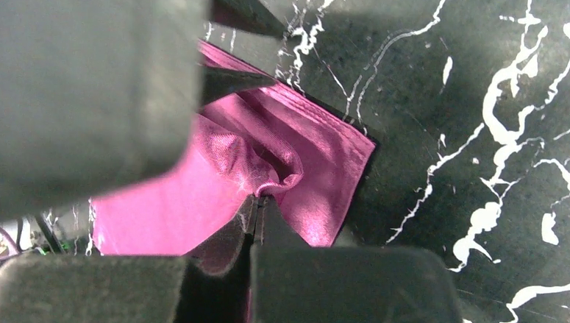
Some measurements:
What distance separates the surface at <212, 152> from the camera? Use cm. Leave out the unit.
18.3
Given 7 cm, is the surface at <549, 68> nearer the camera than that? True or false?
false
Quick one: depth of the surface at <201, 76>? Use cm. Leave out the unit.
11.9
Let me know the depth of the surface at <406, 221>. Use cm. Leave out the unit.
14.7
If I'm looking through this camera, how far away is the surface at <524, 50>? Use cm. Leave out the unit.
11.5
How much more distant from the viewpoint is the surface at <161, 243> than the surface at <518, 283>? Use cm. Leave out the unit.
14.5
